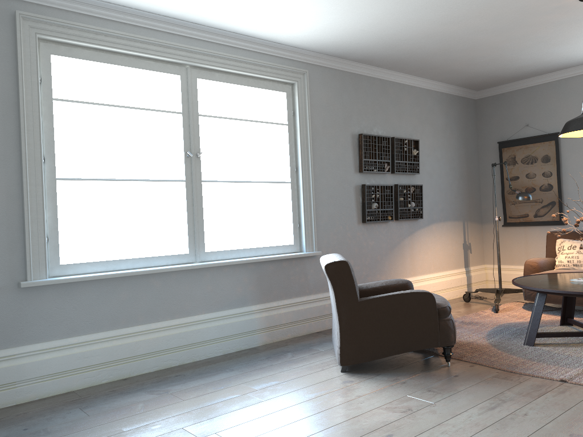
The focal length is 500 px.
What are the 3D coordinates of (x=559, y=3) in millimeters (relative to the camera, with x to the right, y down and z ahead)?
(2179, -1718, 4098)

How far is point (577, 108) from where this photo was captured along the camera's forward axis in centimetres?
602

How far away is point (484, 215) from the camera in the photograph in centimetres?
697

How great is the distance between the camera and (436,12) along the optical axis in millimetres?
4146

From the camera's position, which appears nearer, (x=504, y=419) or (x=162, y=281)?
(x=504, y=419)

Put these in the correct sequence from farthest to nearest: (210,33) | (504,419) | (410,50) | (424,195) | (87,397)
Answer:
(424,195), (410,50), (210,33), (87,397), (504,419)

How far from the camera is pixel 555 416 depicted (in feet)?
8.60

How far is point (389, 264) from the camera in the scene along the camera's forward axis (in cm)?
568

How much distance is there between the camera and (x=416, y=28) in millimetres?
4490

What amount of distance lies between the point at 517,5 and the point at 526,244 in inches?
135

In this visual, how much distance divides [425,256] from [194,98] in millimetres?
3412

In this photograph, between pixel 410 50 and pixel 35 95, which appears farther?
pixel 410 50

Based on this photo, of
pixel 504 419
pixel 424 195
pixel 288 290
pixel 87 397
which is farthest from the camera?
pixel 424 195

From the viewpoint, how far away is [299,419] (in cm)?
275

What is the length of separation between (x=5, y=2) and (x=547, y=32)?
14.9 ft

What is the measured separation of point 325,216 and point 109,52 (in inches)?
97.5

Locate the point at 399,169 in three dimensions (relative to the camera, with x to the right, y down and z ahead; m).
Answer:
(1.24, -0.53, 5.79)

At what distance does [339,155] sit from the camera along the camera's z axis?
5.25m

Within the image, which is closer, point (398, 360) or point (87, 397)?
point (87, 397)

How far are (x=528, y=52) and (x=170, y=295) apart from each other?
173 inches

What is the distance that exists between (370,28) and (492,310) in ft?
10.3

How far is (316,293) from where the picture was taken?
16.3 ft

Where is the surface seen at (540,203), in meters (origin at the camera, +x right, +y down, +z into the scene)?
(3.13, -0.14, 6.35)
